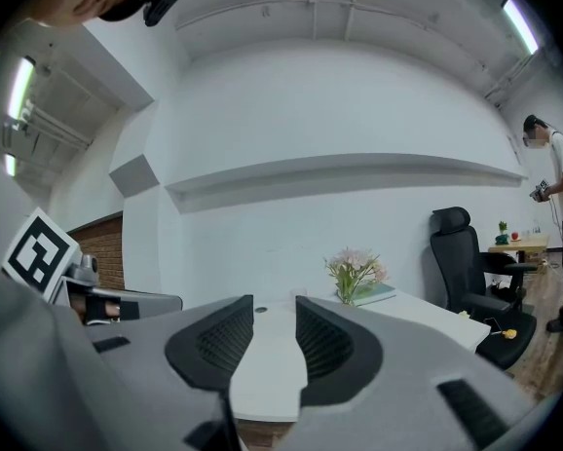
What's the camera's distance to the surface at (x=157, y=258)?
66.1 centimetres
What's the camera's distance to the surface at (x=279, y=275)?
80.8 centimetres
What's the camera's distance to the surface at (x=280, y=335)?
45.4 centimetres
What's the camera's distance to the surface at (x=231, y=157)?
74.8 centimetres
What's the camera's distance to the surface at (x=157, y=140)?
68.2 centimetres
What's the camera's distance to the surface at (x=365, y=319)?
6.6 centimetres
